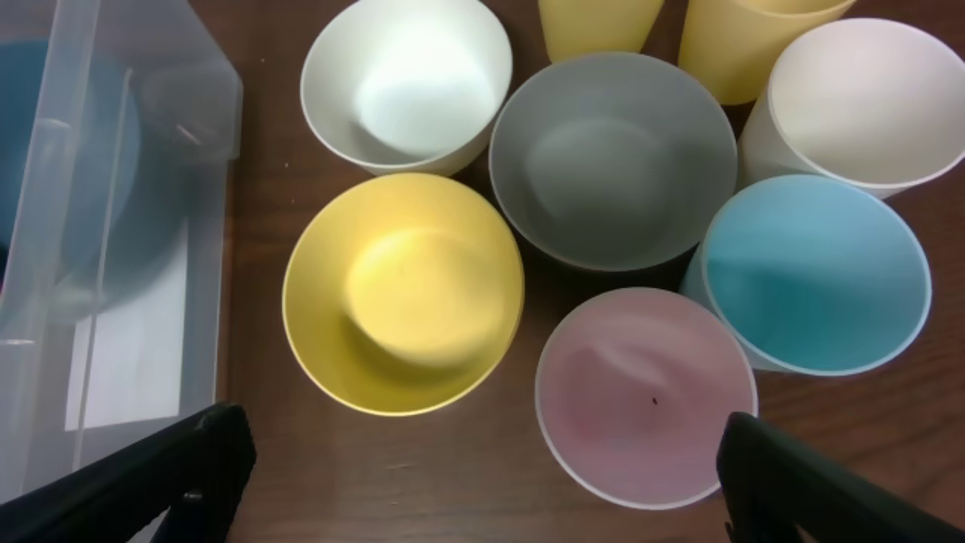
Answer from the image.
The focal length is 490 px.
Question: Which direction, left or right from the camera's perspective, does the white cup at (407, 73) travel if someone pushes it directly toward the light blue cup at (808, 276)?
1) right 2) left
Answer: 1

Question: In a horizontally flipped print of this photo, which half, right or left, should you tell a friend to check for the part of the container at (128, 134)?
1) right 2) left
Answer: 1

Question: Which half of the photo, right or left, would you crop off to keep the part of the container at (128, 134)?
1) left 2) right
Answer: 2

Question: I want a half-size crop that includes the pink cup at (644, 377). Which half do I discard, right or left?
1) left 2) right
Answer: 1

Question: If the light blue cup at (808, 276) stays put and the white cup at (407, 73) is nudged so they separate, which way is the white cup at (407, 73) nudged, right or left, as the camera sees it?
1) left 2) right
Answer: 1

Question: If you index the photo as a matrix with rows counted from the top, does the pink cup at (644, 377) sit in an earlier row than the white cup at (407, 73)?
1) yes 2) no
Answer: 2

